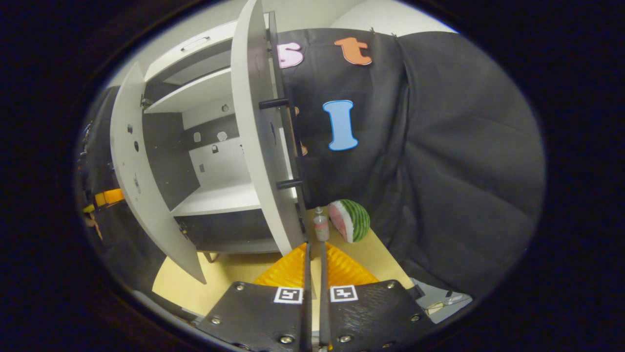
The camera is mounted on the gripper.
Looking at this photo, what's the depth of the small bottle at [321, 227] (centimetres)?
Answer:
approximately 50.6 centimetres
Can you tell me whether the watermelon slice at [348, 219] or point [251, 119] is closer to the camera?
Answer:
point [251, 119]
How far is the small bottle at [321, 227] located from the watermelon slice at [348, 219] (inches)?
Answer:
approximately 3.9 inches
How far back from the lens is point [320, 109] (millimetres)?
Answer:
approximately 533 millimetres
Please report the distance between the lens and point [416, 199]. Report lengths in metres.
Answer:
approximately 0.606 metres
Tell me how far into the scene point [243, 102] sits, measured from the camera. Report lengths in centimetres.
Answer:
approximately 8.6 centimetres
